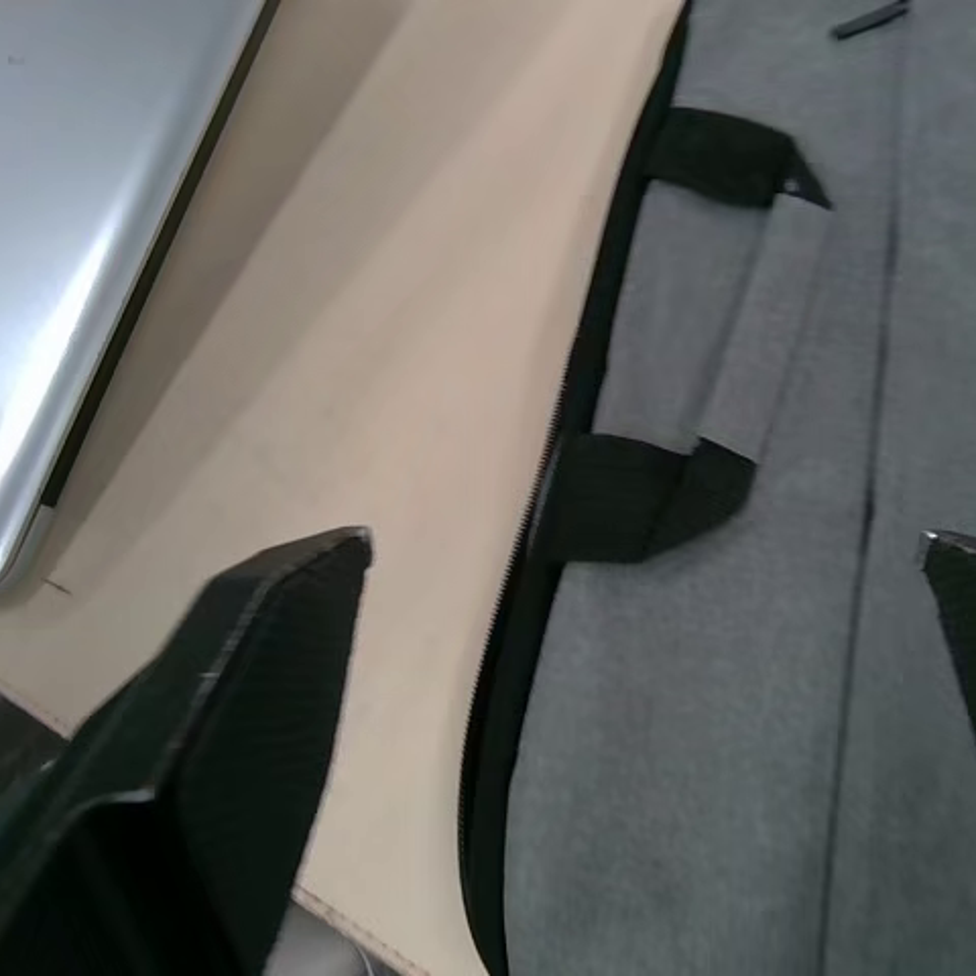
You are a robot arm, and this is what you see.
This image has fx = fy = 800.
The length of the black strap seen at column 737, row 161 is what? 5.3 centimeters.
